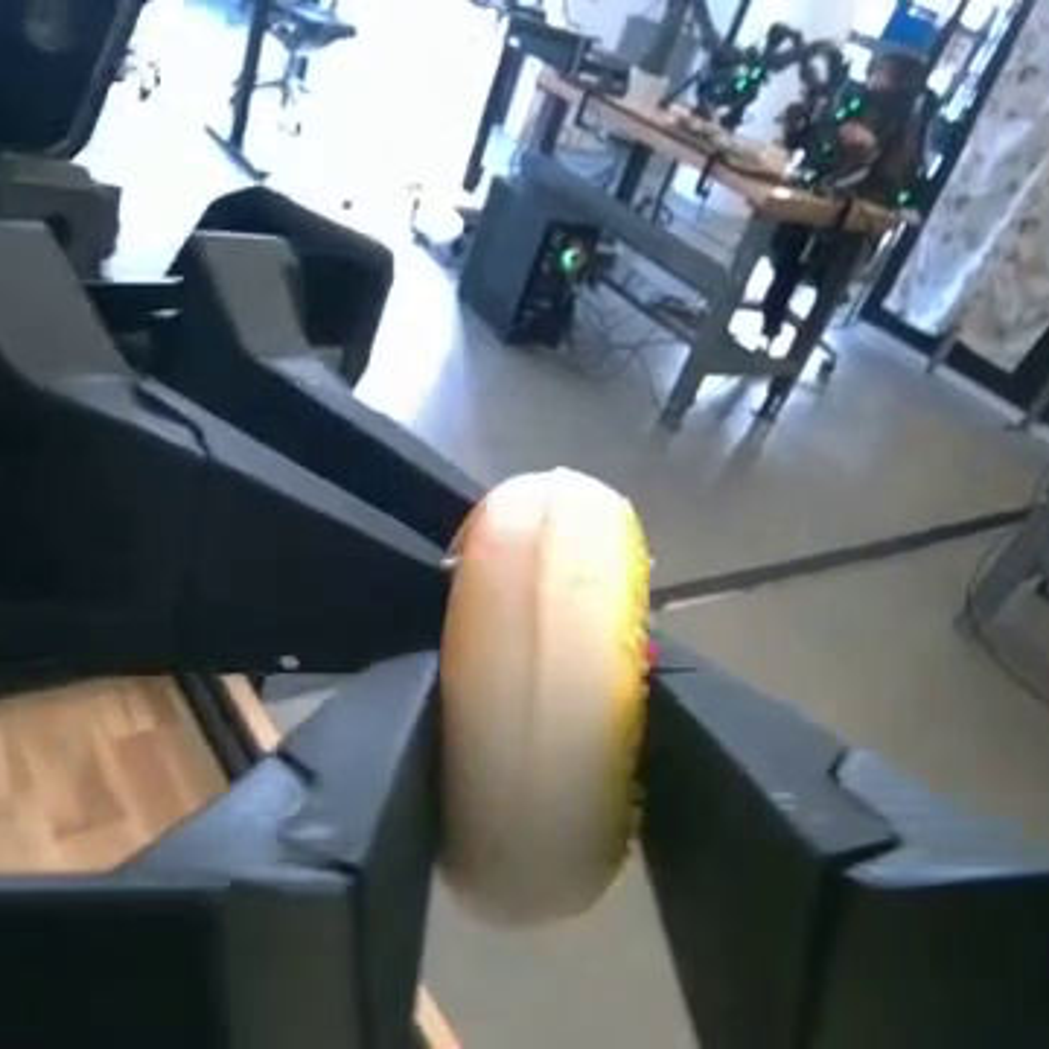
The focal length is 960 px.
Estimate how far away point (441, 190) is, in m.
4.115
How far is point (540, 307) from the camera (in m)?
3.468
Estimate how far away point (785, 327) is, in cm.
373.0
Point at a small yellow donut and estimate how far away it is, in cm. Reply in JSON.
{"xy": [543, 654], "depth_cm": 9.4}
